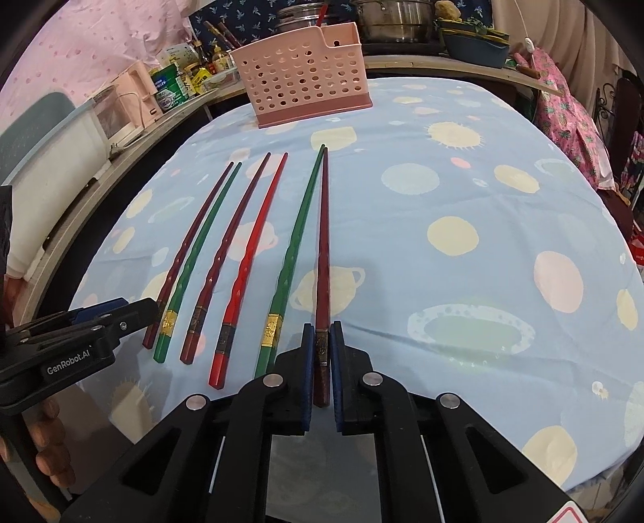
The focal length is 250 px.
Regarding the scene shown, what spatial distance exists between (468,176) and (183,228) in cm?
27.5

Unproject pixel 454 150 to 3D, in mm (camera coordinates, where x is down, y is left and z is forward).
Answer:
(-121, -131, 205)

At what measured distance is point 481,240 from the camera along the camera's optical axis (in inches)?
5.52

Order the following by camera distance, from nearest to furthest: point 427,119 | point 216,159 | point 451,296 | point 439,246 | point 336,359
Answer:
point 336,359, point 451,296, point 439,246, point 427,119, point 216,159

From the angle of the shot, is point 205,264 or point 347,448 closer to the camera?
point 347,448

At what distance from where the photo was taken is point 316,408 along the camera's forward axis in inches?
4.23

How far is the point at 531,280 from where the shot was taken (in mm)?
115

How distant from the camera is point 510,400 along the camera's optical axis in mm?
83

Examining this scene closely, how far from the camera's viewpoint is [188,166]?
33.5 cm

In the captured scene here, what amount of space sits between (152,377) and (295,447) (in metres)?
0.11

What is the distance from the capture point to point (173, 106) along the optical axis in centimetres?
66.3

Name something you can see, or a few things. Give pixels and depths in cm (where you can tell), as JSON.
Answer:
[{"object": "blue basin", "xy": [475, 46]}, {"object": "pink perforated utensil holder", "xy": [306, 72], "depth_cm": 27.2}, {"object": "white appliance", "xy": [116, 112]}]

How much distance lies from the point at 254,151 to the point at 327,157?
0.12 m

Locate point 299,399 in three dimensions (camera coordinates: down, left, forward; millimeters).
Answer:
(40, 7, 70)

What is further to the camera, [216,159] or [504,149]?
[216,159]

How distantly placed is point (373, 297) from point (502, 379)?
3.36 inches

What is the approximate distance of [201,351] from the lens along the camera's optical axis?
0.14m

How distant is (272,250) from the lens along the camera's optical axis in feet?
0.58
